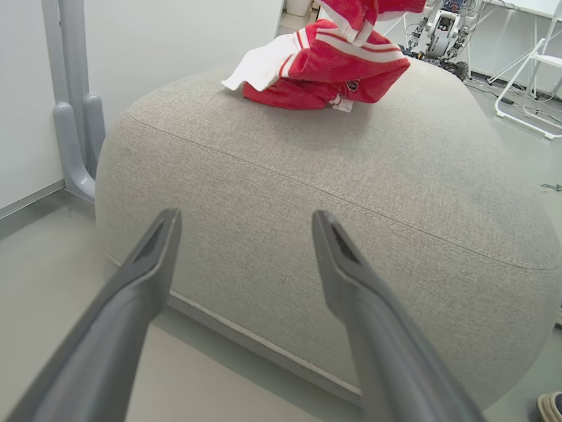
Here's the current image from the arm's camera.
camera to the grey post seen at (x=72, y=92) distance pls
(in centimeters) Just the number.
55.2

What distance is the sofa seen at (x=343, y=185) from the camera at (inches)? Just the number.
13.0

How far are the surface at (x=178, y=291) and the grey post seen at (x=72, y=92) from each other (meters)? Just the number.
0.435

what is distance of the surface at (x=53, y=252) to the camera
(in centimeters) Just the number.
55.2

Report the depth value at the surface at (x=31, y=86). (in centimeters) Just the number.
47.2

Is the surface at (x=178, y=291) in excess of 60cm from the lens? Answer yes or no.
No.

